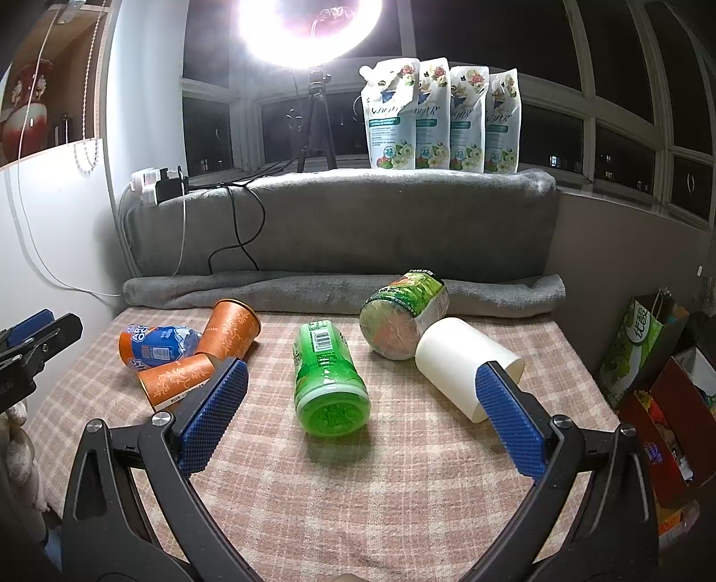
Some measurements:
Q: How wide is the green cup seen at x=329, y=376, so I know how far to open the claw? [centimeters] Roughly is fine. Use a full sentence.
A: The span of the green cup seen at x=329, y=376 from edge to edge is 6 centimeters.
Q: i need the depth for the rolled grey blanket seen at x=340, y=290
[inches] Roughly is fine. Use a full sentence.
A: Looking through the camera, the rolled grey blanket seen at x=340, y=290 is about 15 inches away.
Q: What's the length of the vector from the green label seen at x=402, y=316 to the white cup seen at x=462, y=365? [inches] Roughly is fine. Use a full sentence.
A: Between the green label seen at x=402, y=316 and the white cup seen at x=462, y=365, the distance is 3 inches.
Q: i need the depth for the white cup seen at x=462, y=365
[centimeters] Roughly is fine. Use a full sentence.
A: From where the picture was taken, the white cup seen at x=462, y=365 is about 22 centimeters away.
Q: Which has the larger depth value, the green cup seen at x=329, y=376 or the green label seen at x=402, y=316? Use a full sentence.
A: When the green cup seen at x=329, y=376 and the green label seen at x=402, y=316 are compared by camera distance, the farther is the green label.
